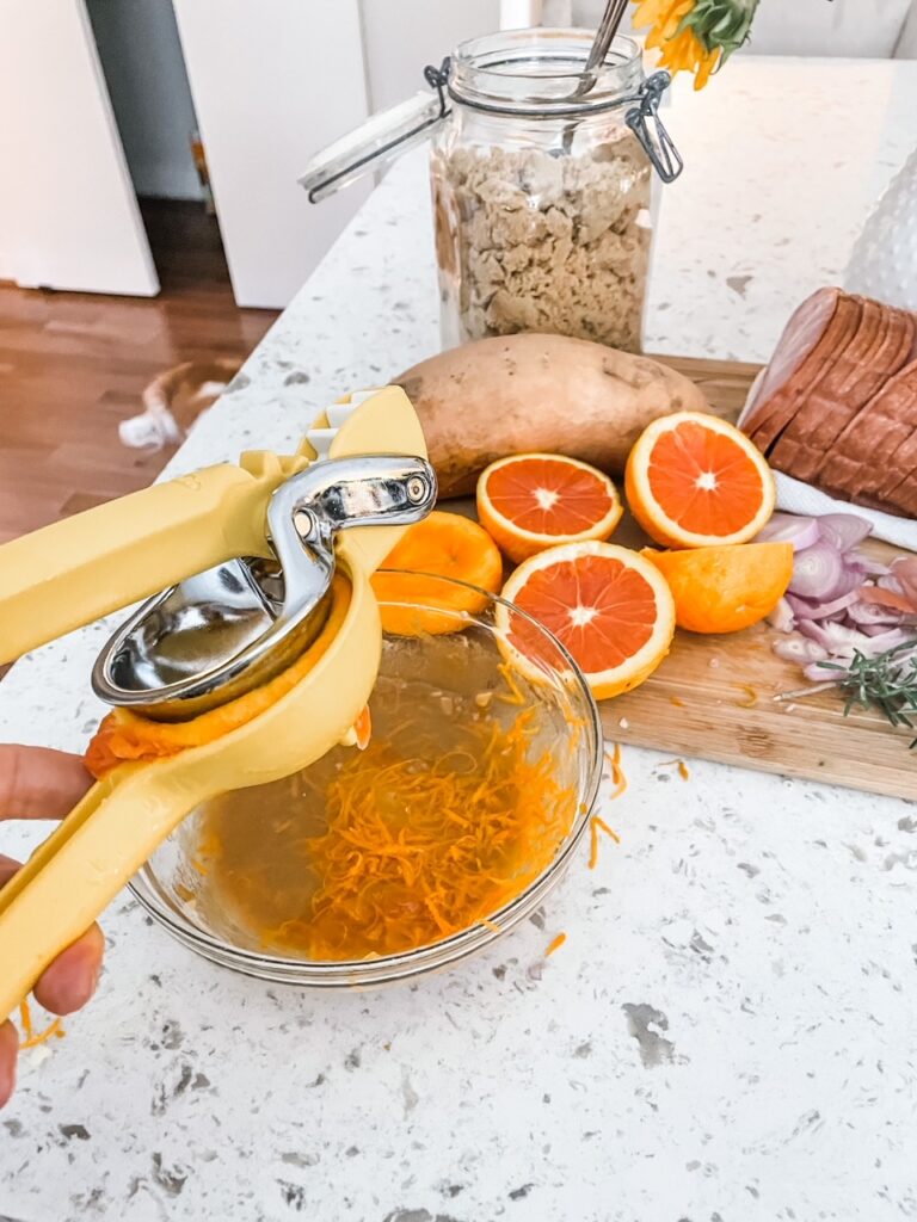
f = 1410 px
**Question:** Report the point-to-point distance between the sweet potato at (537, 402) and the glass mixing bowl at (454, 689). [centimetres]
**Answer:** Around 16.3 centimeters.

**Question:** Kindly provide the distance between the glass jar with clasp lid at (531, 183) and the halved orange at (595, 611). [centimetres]
**Answer:** Around 20.4 centimeters.

**Question:** I'd like to know which is nearer the camera: the sweet potato or the glass mixing bowl.
**Answer:** The glass mixing bowl.

**Question:** What's the end-to-end length of the glass mixing bowl (centimetres)?
**Answer:** Around 18.3 centimeters.

